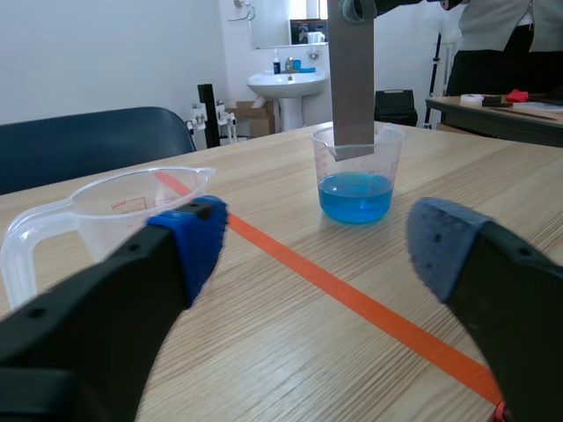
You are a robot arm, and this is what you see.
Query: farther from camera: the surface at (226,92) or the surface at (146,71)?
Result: the surface at (226,92)
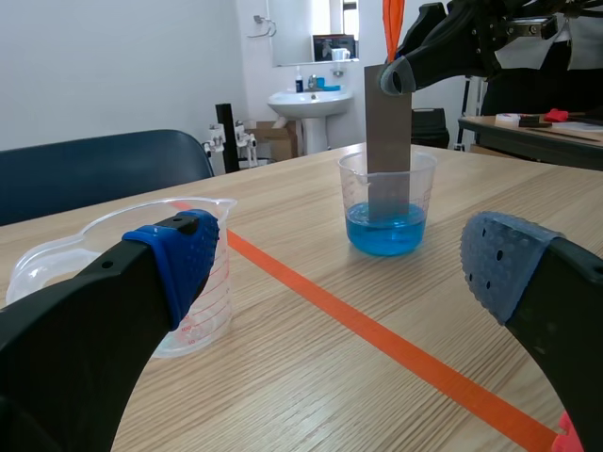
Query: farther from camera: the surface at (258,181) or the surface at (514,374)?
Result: the surface at (258,181)
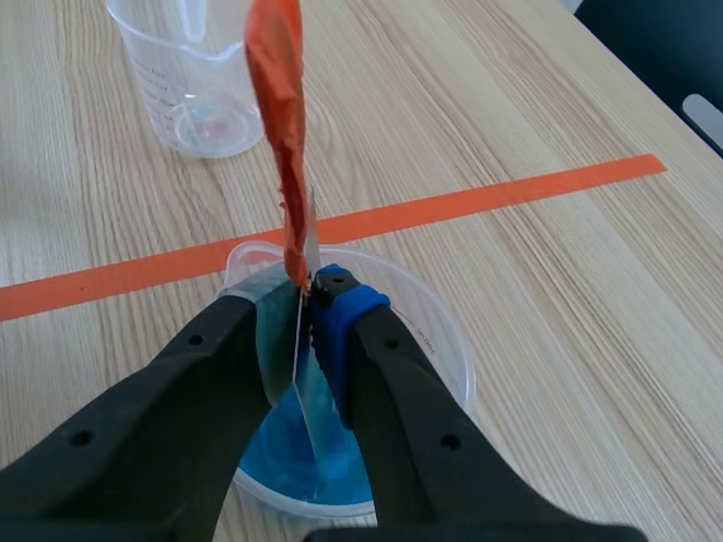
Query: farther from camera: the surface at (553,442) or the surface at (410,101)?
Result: the surface at (410,101)
